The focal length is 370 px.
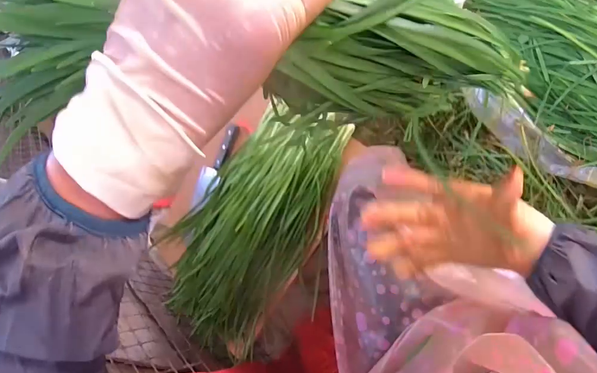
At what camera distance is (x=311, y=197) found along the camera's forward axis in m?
0.590

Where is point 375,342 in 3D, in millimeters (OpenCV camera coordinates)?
(87, 190, 409)

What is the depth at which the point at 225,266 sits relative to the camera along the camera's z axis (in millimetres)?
632

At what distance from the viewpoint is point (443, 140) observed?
0.705 m

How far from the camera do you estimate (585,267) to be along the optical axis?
8.55 inches

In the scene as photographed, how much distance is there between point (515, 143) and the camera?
51.7cm

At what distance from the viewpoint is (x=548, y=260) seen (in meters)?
0.247

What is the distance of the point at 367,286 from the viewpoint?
0.429 metres

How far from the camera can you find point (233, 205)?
637mm

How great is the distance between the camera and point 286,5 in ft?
0.451

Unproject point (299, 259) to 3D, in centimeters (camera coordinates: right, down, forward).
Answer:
(0.0, 12.0, 60.0)

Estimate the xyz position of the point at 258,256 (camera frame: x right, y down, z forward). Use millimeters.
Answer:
(-71, 116, 613)
